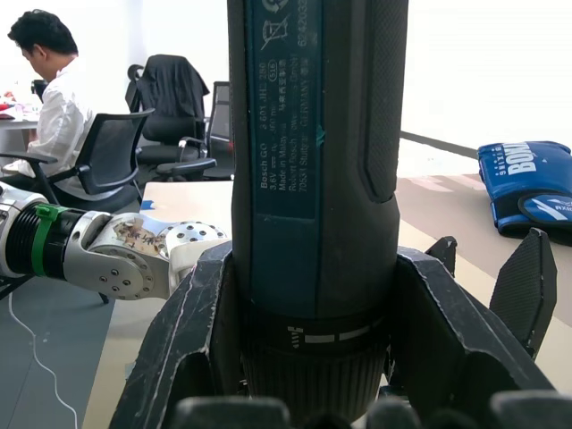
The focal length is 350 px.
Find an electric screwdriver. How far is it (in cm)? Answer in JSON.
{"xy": [318, 64], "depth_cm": 5.8}
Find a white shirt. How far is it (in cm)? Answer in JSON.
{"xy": [72, 100], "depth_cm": 133.0}
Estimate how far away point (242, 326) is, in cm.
7.8
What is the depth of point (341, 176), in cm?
6.3
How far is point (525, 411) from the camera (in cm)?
4.9
